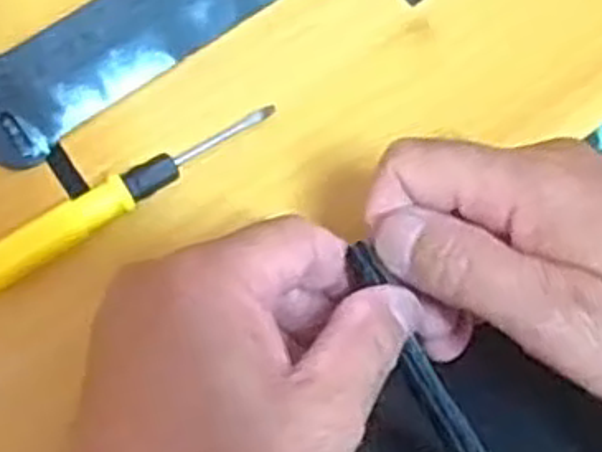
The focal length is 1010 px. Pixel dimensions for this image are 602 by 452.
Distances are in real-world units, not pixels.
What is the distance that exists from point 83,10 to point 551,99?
191mm

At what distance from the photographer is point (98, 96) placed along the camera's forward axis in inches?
15.53

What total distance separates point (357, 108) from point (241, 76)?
4.7 centimetres

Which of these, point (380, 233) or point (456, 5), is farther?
point (456, 5)

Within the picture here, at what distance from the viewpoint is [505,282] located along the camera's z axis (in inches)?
11.70

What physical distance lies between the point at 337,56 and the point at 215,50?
0.160ft

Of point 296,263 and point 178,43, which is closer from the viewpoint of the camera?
point 296,263

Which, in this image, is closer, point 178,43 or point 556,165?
point 556,165

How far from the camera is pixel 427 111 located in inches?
15.80

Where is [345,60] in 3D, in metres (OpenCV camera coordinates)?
(0.018, -0.066, 0.404)

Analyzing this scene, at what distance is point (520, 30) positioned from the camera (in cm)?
41.4

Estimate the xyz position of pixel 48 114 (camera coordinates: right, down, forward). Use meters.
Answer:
(-0.099, -0.044, 0.390)

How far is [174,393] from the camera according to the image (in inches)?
10.96

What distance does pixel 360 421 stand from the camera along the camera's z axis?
11.53 inches

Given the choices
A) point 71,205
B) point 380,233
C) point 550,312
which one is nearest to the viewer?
point 550,312

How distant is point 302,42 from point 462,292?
14.4 centimetres

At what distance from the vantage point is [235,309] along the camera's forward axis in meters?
0.287

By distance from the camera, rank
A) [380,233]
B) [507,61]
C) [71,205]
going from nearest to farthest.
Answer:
[380,233] < [71,205] < [507,61]

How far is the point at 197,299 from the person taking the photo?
286mm

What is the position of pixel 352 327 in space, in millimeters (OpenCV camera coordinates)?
(15, 30, 311)

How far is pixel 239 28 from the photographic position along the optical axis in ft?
1.324

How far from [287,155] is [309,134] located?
0.012m
